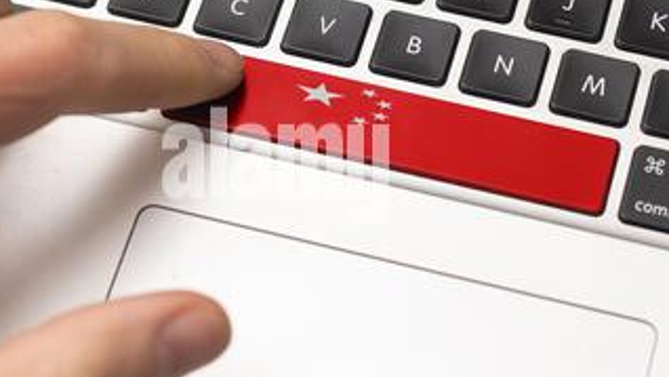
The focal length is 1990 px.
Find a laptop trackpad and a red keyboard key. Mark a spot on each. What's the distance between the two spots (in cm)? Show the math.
Laptop trackpad: at (369, 373), depth ≈ 35.8 cm
Red keyboard key: at (415, 135), depth ≈ 38.0 cm
Gap across the image ≈ 4.5 cm
Depth gap = 38.0 - 35.8 = 2.2 cm
Straight-line distance = sqrt(gap across the image^2 + depth gap^2) = sqrt(4.5^2 + 2.2^2) = 5.0 cm
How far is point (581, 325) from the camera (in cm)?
36.3
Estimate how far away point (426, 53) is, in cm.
38.4
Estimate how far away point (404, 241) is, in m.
0.373
